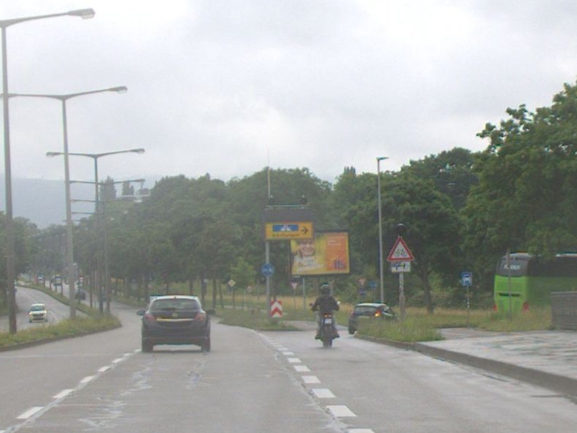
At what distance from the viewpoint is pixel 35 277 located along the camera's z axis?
3079 inches

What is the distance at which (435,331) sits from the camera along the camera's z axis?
219 feet

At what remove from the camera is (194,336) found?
62438 millimetres

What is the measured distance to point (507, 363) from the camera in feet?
150
